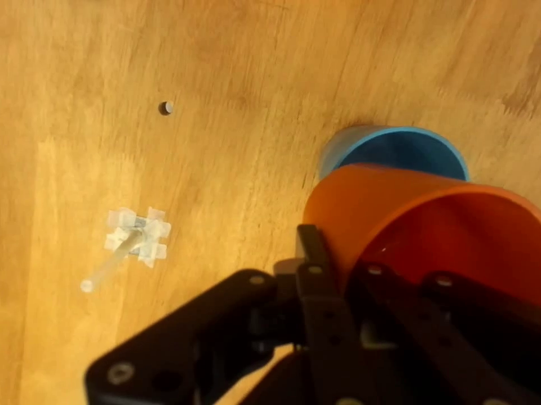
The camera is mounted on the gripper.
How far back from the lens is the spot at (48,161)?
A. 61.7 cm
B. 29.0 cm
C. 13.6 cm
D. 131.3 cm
B
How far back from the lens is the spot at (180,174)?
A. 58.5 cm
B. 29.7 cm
B
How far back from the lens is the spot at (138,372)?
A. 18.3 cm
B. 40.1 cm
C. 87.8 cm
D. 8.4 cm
D
